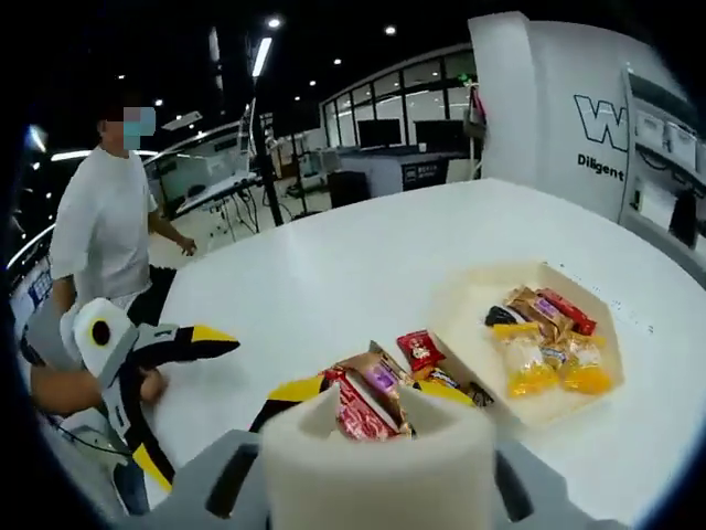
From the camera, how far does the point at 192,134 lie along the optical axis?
131.32 inches

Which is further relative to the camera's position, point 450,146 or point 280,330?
point 450,146

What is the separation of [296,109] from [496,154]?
2141 mm

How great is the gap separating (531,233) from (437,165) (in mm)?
1873

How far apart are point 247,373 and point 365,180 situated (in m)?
2.444

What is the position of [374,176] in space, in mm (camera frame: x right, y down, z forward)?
(78, -1022, 2225)

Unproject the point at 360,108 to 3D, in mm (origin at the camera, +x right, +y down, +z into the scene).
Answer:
(-149, -3718, 4205)

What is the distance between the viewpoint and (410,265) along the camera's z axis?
334 mm

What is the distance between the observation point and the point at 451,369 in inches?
6.82

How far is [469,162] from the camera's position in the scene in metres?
2.067

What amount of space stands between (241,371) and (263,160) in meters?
0.737

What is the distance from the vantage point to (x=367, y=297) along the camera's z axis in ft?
0.927

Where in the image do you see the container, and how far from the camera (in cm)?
(474, 305), 23.7 cm

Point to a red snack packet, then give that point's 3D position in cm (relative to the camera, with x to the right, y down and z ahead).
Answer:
(419, 350), at (4.6, 6.5, 19.4)

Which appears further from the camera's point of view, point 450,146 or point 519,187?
point 450,146

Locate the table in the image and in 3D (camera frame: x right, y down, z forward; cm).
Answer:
(364, 253), at (-0.4, -3.7, 37.7)

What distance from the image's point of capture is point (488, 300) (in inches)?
9.37

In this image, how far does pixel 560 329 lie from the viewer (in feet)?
0.553

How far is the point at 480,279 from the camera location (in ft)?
0.848

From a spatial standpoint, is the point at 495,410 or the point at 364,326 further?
the point at 364,326
